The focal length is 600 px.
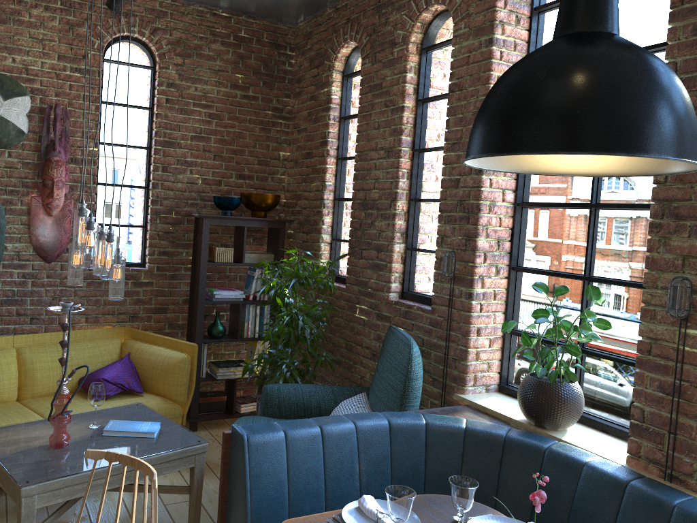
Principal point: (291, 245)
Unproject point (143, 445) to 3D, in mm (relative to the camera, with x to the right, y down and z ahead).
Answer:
(-741, 997, 3006)

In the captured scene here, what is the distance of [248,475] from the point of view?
234 cm

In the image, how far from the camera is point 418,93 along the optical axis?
148 inches

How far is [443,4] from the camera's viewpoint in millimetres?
3417

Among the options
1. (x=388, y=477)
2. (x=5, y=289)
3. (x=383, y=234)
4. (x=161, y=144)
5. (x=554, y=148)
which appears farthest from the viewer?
(x=161, y=144)

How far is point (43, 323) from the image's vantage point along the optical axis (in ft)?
14.4

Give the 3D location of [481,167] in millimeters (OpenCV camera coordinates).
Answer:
(526, -217, 1663)

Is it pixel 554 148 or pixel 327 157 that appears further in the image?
pixel 327 157

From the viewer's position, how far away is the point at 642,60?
1268mm

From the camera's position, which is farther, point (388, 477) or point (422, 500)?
point (388, 477)

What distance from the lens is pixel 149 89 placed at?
4727mm

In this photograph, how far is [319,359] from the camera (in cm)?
381

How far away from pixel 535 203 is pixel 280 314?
166 cm

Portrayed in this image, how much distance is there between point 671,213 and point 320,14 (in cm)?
324

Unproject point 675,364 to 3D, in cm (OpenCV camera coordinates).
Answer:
(140, 43, 218)

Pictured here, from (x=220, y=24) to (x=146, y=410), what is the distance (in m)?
3.05

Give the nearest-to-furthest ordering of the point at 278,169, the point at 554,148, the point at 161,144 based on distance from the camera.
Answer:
the point at 554,148
the point at 161,144
the point at 278,169

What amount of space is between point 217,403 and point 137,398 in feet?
2.70

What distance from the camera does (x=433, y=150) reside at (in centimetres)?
364

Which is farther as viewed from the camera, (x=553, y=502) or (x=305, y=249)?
(x=305, y=249)

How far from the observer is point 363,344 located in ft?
13.2

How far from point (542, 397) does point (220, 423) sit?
112 inches

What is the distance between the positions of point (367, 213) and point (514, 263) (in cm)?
109
